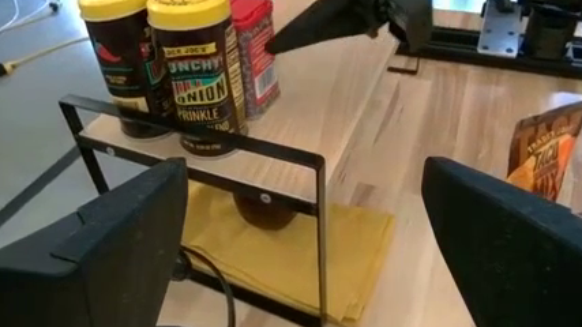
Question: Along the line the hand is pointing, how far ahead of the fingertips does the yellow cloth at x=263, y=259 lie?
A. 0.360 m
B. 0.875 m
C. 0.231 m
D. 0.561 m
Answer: C.

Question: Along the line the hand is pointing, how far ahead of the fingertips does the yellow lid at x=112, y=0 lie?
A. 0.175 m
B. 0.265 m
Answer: A.

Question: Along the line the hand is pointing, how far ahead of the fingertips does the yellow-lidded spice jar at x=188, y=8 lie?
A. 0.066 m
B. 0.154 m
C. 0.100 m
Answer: B.

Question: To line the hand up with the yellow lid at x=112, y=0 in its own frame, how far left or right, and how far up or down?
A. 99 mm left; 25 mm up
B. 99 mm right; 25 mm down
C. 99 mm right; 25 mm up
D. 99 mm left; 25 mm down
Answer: A.

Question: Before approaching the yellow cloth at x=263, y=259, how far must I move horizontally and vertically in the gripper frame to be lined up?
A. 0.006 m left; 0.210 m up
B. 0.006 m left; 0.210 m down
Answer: B.

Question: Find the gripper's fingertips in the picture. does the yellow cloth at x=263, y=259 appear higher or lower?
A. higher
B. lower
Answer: B.

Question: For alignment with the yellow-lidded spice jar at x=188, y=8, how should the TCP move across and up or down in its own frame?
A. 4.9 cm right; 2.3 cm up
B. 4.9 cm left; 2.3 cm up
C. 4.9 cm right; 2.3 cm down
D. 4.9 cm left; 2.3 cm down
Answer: B.

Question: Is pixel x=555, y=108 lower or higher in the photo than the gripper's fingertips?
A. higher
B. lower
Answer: A.

